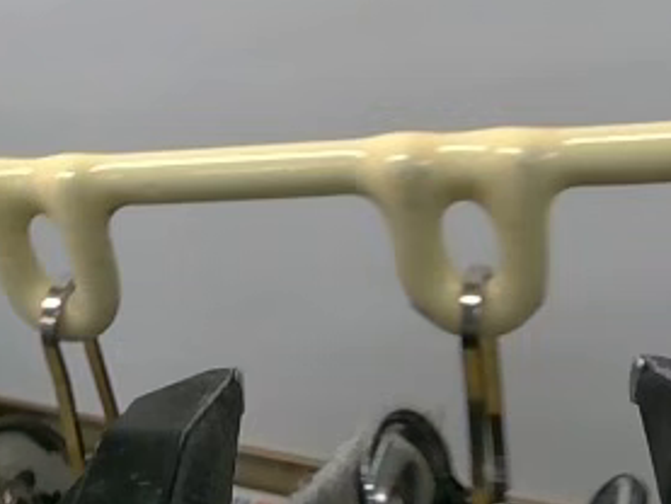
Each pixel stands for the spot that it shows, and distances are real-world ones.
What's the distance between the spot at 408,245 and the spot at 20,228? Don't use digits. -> Two inches
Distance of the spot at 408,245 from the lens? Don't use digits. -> Five inches
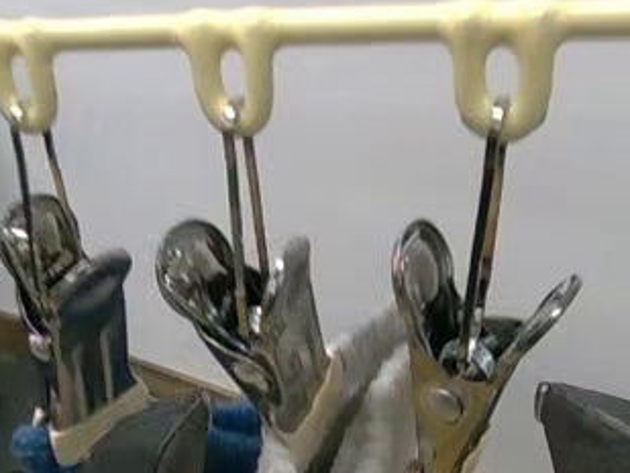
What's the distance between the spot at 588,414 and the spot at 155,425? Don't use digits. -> Two inches
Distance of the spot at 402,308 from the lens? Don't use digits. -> Five inches
